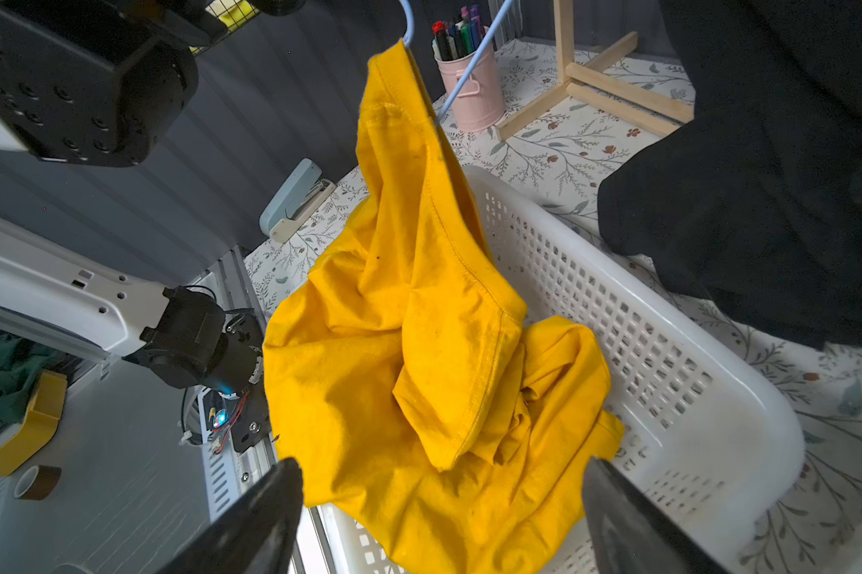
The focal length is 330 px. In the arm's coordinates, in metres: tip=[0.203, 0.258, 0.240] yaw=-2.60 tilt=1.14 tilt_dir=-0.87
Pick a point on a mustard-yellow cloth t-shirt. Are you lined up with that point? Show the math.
Mustard-yellow cloth t-shirt: pixel (442, 425)
Where the gripper would land, going straight down: (529, 527)
Error right in the image: about -0.053 m
Error up in the image: about 0.059 m
Image right, in the arm's axes = (cos(yaw), sin(yaw)) = (cos(-2.60), sin(-2.60)) = (-0.857, -0.516)
Image up, in the arm's axes = (-sin(yaw), cos(yaw)) = (0.516, -0.857)
Move = error right * image right + error up * image up = -0.053 * (-0.857, -0.516) + 0.059 * (0.516, -0.857) = (0.076, -0.023) m
Target = tip + move = (0.203, 0.258) + (0.076, -0.023) = (0.279, 0.235) m
Distance to move = sqrt(0.076^2 + (-0.023)^2) = 0.079 m
Lined up (within 0.02 m)? 0.079 >= 0.02, so no
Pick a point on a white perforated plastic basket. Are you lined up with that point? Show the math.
White perforated plastic basket: pixel (712, 443)
Where the gripper would land, going straight down: (529, 527)
Error right in the image: about 0.121 m
Error up in the image: about 0.038 m
Image right, in the arm's axes = (cos(yaw), sin(yaw)) = (cos(-2.60), sin(-2.60)) = (-0.857, -0.516)
Image up, in the arm's axes = (-sin(yaw), cos(yaw)) = (0.516, -0.857)
Move = error right * image right + error up * image up = 0.121 * (-0.857, -0.516) + 0.038 * (0.516, -0.857) = (-0.084, -0.095) m
Target = tip + move = (0.203, 0.258) + (-0.084, -0.095) = (0.119, 0.163) m
Distance to move = sqrt((-0.084)^2 + (-0.095)^2) = 0.127 m
Lined up (within 0.02 m)? 0.127 >= 0.02, so no
